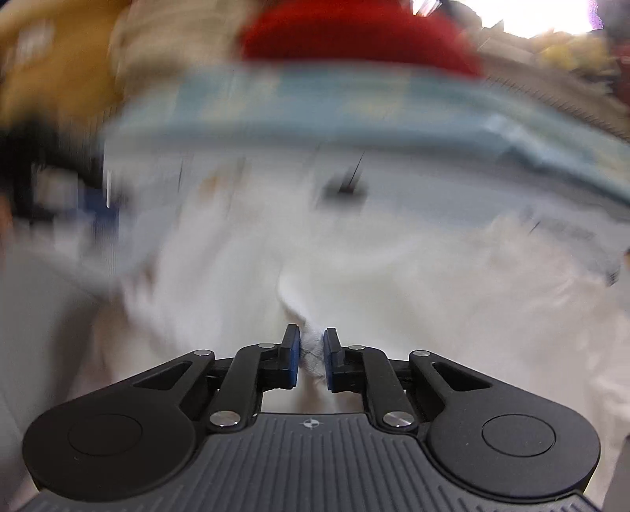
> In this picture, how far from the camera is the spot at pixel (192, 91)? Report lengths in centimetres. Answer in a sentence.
In camera coordinates, the spot at pixel (192, 91) has a depth of 62.2cm.
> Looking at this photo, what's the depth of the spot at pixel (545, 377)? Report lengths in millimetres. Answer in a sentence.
From the lens, the spot at pixel (545, 377) is about 176mm away.
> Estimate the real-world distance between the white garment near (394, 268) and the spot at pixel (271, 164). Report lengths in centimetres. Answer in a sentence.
As the crow flies, the white garment near (394, 268) to the spot at pixel (271, 164) is 26.2cm.
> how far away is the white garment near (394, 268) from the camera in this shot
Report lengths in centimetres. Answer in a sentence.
The depth of the white garment near (394, 268) is 27.4cm.
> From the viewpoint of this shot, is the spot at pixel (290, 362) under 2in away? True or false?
false
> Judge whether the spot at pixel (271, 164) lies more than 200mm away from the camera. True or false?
true
